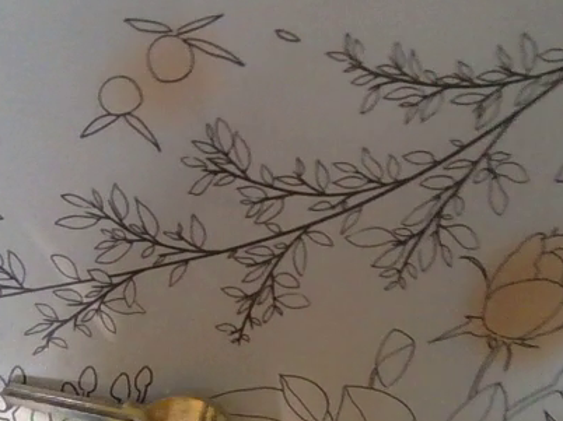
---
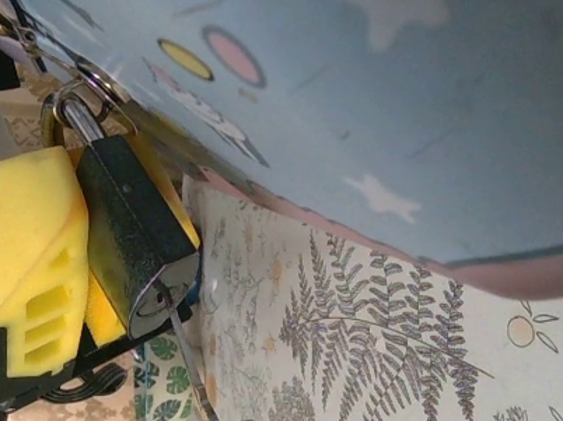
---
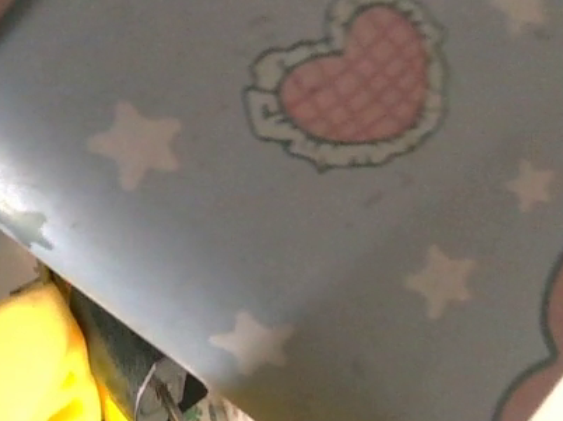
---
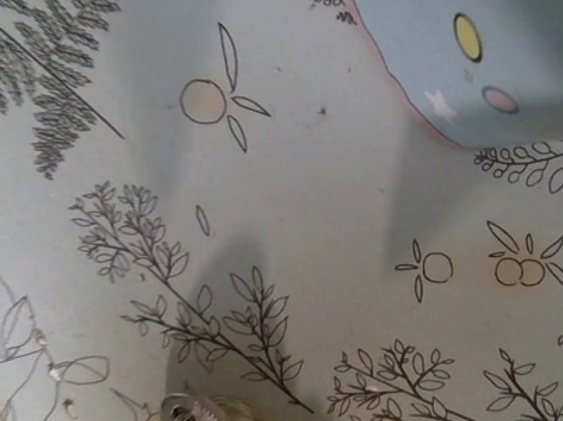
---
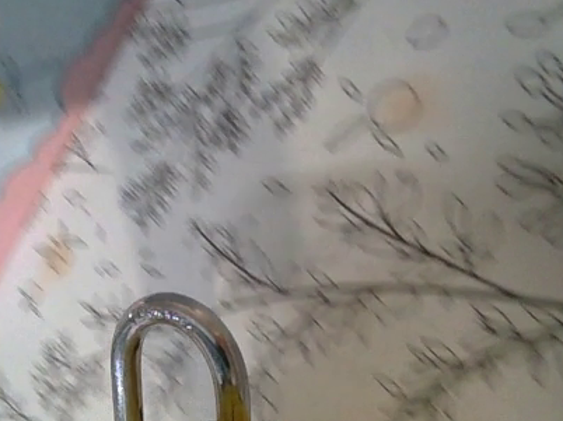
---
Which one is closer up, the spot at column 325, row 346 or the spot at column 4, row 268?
the spot at column 325, row 346
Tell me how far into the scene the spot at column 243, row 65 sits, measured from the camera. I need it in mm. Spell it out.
one hundred twenty-one millimetres
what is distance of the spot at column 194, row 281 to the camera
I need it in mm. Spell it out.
one hundred twenty-two millimetres
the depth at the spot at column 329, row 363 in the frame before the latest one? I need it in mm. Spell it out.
one hundred four millimetres
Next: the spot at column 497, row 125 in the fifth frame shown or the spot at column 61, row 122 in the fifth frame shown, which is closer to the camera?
the spot at column 497, row 125 in the fifth frame shown
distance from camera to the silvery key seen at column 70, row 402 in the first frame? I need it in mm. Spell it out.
eighty-seven millimetres
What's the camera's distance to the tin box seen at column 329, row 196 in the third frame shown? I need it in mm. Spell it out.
fifty-five millimetres
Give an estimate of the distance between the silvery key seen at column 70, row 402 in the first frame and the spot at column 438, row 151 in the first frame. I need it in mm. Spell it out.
seventy-one millimetres
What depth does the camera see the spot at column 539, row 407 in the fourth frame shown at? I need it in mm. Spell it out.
one hundred five millimetres
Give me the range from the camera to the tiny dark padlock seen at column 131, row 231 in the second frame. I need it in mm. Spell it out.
ninety-three millimetres
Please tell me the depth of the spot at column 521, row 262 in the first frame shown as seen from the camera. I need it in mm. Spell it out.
eighty-nine millimetres
